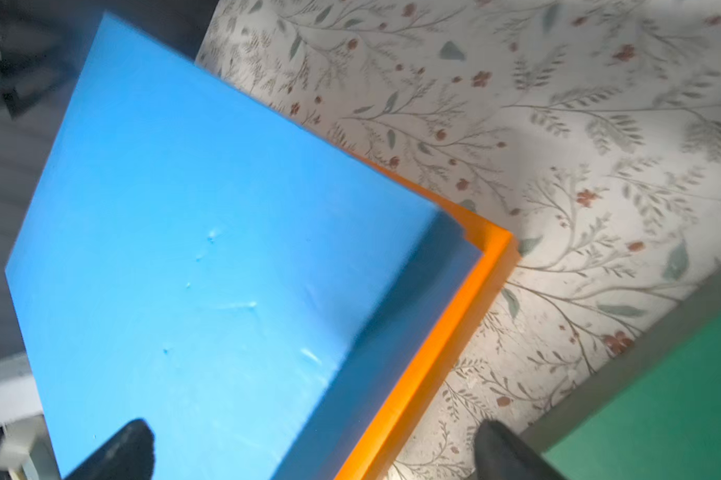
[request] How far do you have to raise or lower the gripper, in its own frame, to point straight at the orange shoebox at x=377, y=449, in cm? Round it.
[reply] Down 13 cm.
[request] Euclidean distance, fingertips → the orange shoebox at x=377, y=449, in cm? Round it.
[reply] Approximately 17 cm.
